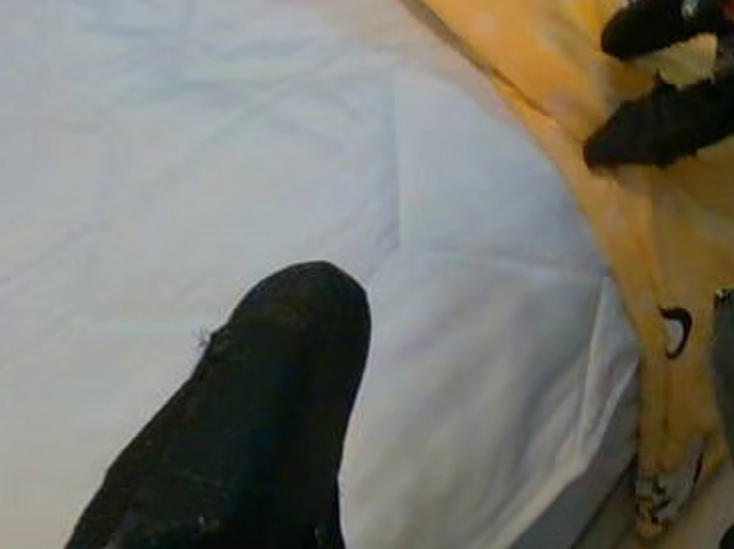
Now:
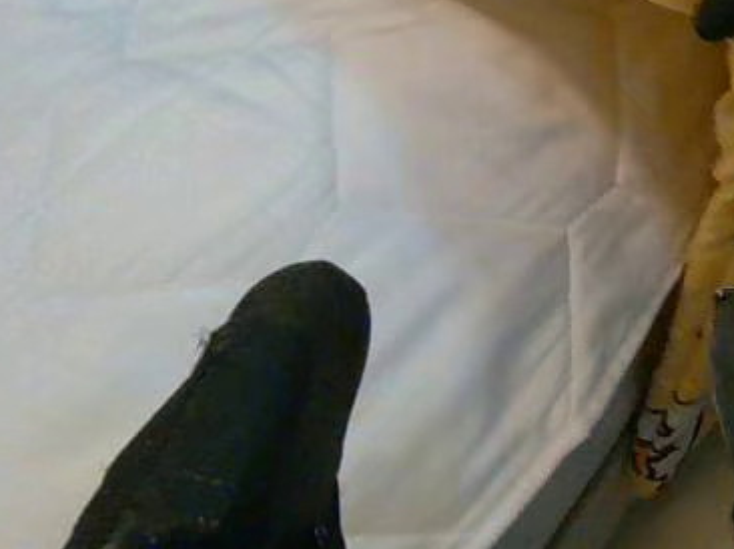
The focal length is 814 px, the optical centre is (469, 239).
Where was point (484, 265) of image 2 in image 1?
[535, 308]
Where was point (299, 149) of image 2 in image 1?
[361, 183]
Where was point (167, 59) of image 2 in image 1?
[227, 83]
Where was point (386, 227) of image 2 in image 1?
[444, 266]
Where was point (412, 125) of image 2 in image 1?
[472, 166]
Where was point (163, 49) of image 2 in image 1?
[222, 72]
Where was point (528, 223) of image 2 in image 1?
[578, 268]
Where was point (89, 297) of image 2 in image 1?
[148, 322]
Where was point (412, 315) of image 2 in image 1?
[467, 355]
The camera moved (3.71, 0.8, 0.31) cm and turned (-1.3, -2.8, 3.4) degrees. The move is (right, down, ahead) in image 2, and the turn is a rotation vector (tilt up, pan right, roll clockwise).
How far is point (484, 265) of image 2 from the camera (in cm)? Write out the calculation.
In image 1: (535, 308)
Lens distortion: small
With the camera's turn undone = (535, 308) rotated by (1.3, 2.8, -3.4) degrees = (579, 285)
Shift in x = 579 - 484 = 95 px
Pixels from centre = 579 - 469 = 110 px
Depth = (focal length * move right - pixels from centre * move ahead) / shift = (814 * 3.71 - 110 * 0.31) / 95 = (3019.94 - 34.1) / 95 = 2985.84 / 95 = 31.4 cm
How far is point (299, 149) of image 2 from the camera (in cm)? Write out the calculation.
In image 1: (361, 183)
Lens distortion: small
With the camera's turn undone = (361, 183) rotated by (1.3, 2.8, -3.4) degrees = (397, 170)
Shift in x = 397 - 299 = 98 px
Pixels from centre = 397 - 469 = -72 px
Depth = (focal length * move right - pixels from centre * move ahead) / shift = (814 * 3.71 - (-72) * 0.31) / 98 = (3019.94 - (-22.32)) / 98 = 3042.26 / 98 = 31.0 cm
